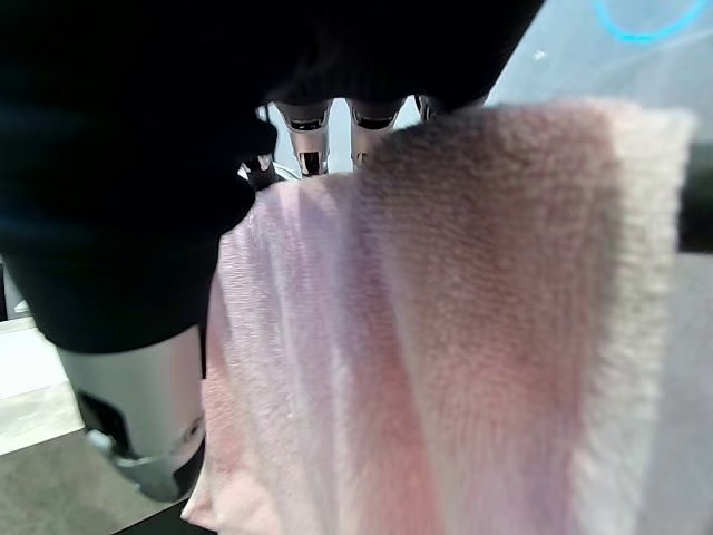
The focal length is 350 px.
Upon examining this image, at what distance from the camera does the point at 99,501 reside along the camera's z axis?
394 millimetres

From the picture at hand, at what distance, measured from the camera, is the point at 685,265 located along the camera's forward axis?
0.141 m

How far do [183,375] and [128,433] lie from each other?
1.6cm

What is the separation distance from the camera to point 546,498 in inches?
3.83

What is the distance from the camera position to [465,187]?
91 millimetres

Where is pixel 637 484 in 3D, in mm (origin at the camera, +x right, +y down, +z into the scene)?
(75, 50, 87)

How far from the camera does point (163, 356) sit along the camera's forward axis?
0.064 meters

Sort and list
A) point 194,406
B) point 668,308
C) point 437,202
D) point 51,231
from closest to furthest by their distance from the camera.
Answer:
point 51,231, point 194,406, point 437,202, point 668,308

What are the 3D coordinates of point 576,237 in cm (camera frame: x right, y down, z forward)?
(5.4, -1.1, 8.0)

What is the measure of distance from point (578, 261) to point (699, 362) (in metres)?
0.109

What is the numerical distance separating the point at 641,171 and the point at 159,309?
0.096 meters

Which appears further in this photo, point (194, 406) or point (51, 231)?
point (194, 406)

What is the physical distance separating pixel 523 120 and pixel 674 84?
0.173 meters

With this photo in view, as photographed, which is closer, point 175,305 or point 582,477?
point 175,305

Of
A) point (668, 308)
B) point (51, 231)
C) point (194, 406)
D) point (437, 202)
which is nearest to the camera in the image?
point (51, 231)

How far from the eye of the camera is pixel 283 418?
139 millimetres

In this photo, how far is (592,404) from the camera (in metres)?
0.085

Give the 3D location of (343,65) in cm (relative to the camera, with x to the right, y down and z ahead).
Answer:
(0.1, -4.5, 7.2)

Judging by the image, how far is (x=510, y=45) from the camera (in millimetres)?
79

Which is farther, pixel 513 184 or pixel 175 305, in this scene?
pixel 513 184

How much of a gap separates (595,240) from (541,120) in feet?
0.097

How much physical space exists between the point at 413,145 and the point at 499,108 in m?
0.022

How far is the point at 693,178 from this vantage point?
3.65 inches
